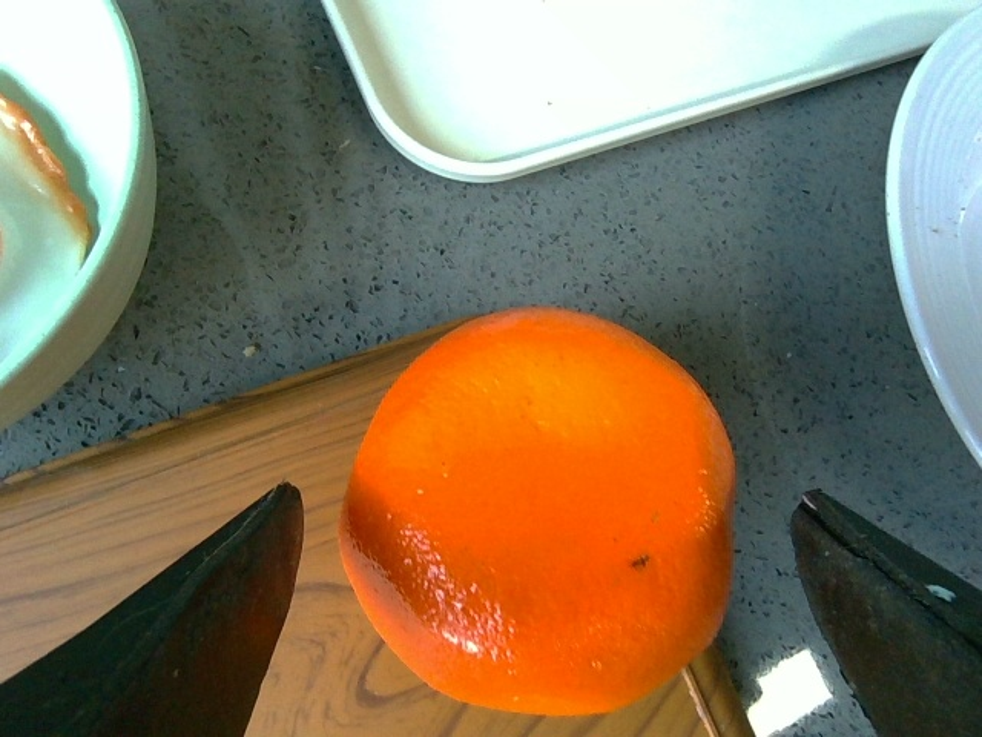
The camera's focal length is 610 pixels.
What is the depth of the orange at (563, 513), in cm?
9.8
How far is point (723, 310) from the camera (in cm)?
19.1
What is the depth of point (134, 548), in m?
0.138
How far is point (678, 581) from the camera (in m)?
0.090
